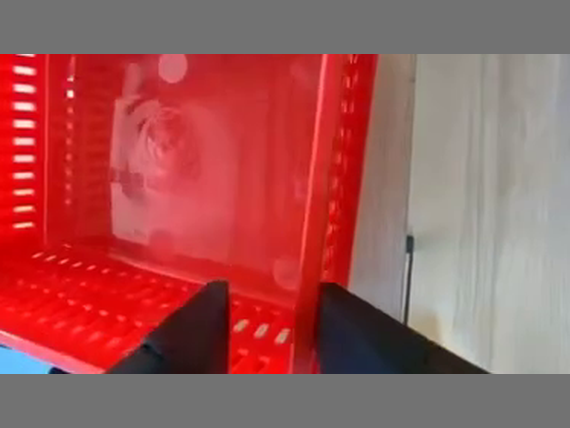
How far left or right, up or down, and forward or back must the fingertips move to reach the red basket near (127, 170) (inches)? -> 2.2 inches left, then 0.2 inches up, then 4.2 inches forward
